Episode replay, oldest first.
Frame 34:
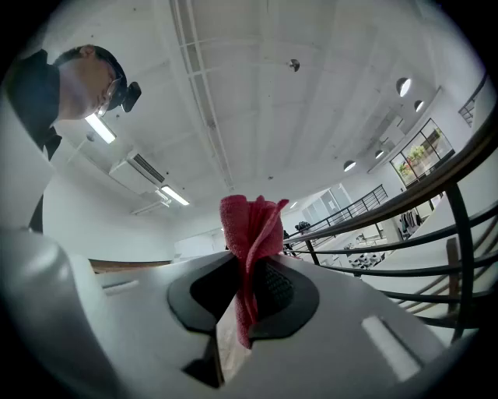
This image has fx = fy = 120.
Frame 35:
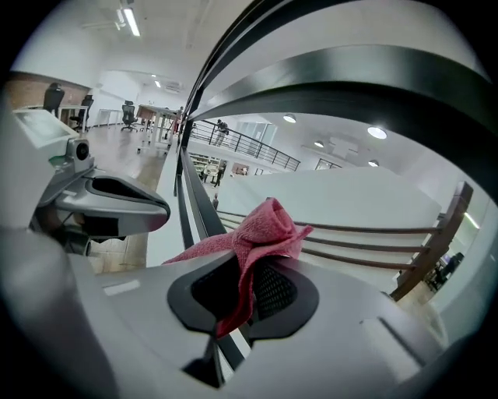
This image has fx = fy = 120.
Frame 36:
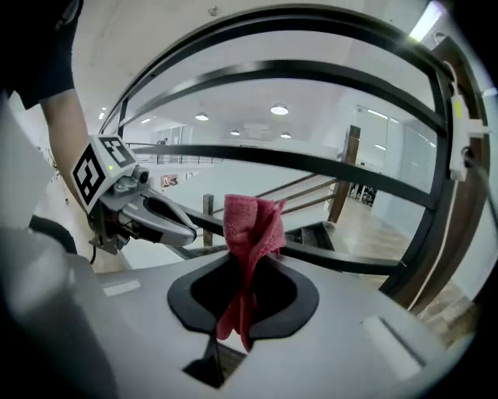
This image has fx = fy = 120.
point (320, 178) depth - 1.30 m
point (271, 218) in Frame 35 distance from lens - 0.09 m
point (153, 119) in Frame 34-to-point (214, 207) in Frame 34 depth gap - 2.69 m
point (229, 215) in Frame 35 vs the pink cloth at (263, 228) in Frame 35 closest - the pink cloth at (263, 228) in Frame 35
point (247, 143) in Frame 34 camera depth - 2.90 m
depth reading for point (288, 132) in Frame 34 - 2.94 m
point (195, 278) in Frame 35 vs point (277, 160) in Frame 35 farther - point (277, 160) in Frame 35
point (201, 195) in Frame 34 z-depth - 3.98 m
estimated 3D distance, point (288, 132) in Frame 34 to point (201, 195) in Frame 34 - 3.40 m
